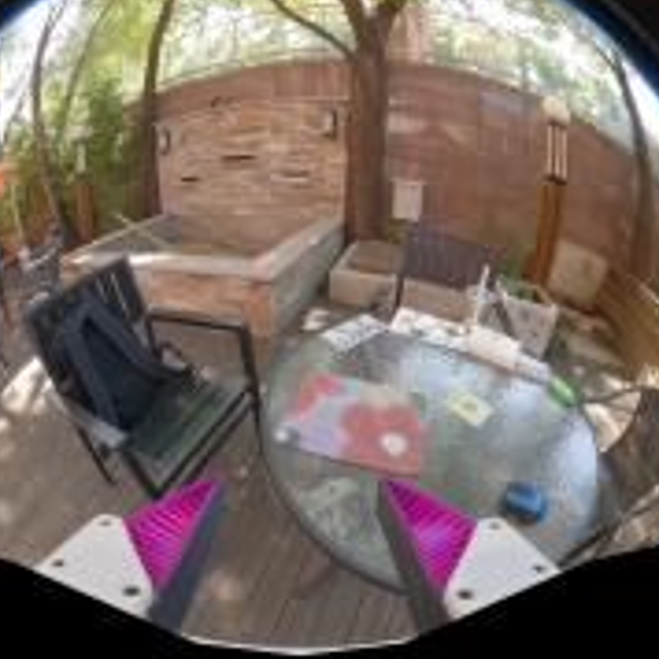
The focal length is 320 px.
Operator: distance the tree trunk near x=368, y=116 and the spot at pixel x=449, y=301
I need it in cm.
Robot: 199.2 cm.
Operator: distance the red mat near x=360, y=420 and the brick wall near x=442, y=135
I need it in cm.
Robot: 341.5 cm.
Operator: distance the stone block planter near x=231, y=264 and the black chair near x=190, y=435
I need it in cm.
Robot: 141.1 cm.
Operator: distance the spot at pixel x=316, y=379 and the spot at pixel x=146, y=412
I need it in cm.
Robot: 66.6 cm.
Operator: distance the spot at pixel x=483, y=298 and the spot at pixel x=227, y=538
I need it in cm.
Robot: 117.8 cm.
